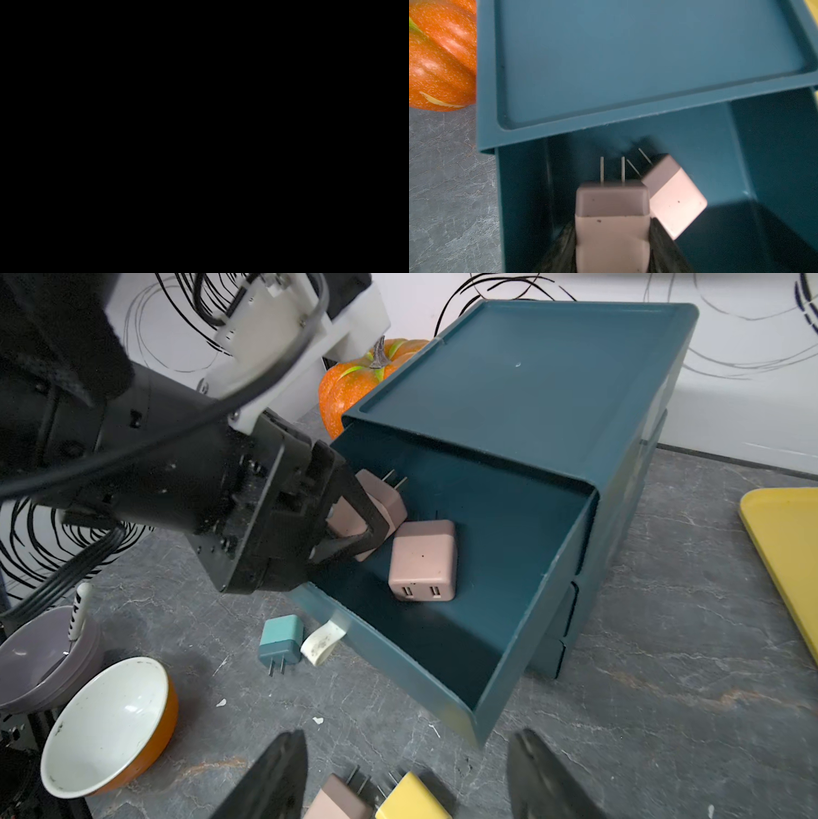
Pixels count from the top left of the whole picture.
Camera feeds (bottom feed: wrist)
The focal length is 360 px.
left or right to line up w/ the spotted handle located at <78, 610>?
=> Left, as far as I can tell.
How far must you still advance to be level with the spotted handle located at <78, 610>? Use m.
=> I'd say 0.244 metres.
